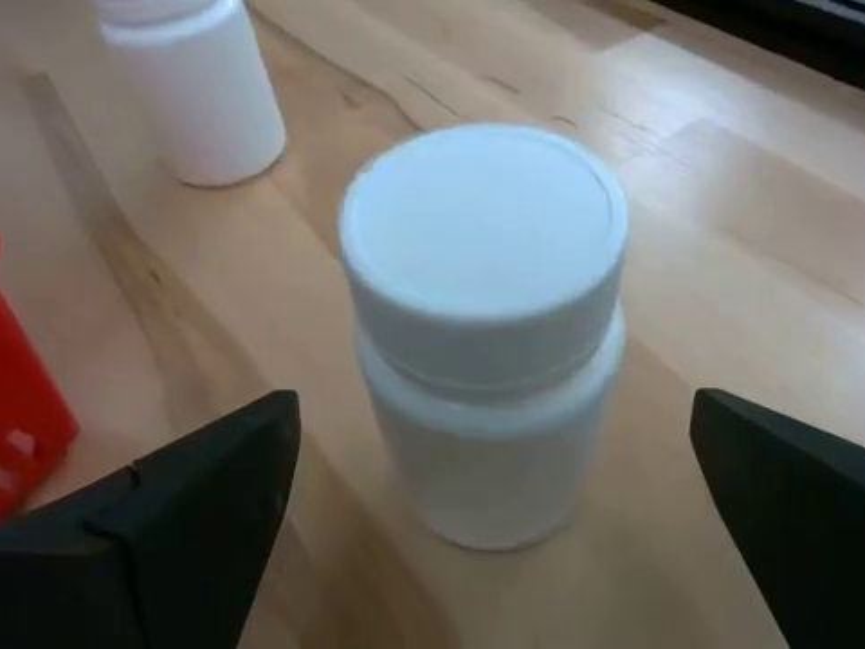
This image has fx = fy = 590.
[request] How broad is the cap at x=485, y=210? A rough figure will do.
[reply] around 31 mm
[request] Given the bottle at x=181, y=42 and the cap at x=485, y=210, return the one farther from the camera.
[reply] the bottle
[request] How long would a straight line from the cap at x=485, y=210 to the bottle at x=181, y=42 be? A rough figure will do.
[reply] around 130 mm
